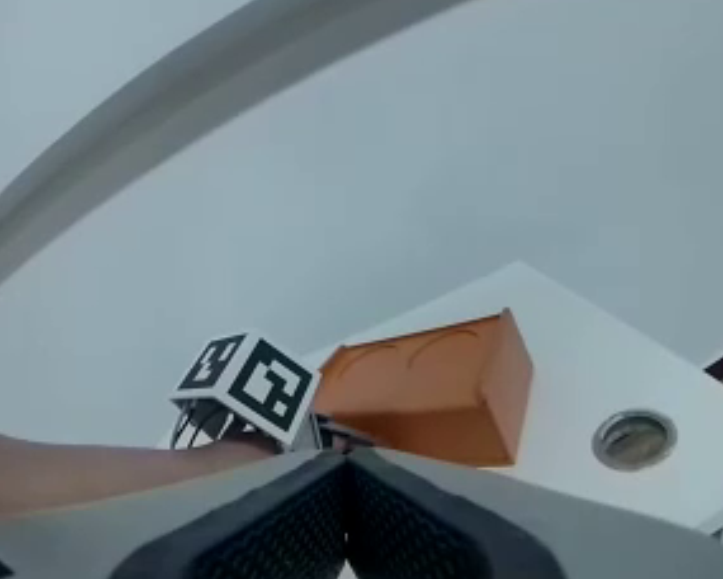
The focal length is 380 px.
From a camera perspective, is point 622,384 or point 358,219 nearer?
point 622,384

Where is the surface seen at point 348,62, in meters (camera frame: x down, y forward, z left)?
(-0.545, 0.827, 0.029)

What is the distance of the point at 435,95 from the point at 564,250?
0.509 metres

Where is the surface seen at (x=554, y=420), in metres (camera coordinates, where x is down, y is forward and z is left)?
(0.124, 0.331, -0.180)

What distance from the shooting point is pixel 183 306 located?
1023mm

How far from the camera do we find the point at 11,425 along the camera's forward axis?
1235 mm

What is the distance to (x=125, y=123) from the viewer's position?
0.877m

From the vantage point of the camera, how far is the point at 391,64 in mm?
823

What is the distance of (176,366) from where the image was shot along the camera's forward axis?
108.0 cm

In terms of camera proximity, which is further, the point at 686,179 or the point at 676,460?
the point at 686,179

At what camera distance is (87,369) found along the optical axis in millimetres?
1113

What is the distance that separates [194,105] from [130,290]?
1.845 ft

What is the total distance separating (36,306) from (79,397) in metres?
0.352

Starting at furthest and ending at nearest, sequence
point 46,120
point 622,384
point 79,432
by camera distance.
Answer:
1. point 79,432
2. point 46,120
3. point 622,384

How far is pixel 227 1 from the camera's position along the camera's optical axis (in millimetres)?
656

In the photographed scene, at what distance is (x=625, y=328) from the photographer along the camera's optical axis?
39.0 cm

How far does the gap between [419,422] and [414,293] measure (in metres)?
0.651

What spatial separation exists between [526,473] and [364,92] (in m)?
0.844

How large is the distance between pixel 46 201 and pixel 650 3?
183.9cm

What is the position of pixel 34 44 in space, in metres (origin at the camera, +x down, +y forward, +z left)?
(-0.623, 0.687, 0.853)

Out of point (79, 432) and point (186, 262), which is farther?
point (79, 432)

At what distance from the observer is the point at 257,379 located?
25.5 cm

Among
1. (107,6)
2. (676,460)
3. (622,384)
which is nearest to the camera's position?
(676,460)
